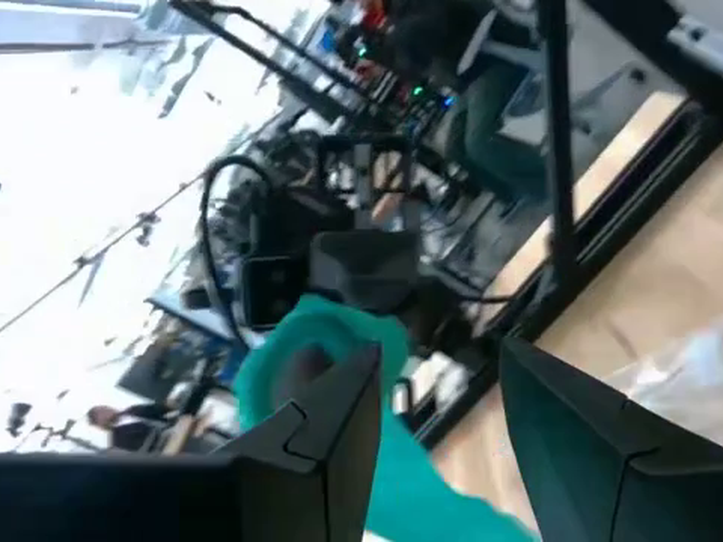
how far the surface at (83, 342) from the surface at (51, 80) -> Approx. 2.01 m.
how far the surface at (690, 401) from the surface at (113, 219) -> Approx. 4.58 m.
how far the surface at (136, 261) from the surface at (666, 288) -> Approx. 4.39 m.
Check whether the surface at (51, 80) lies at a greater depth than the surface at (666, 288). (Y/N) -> Y.
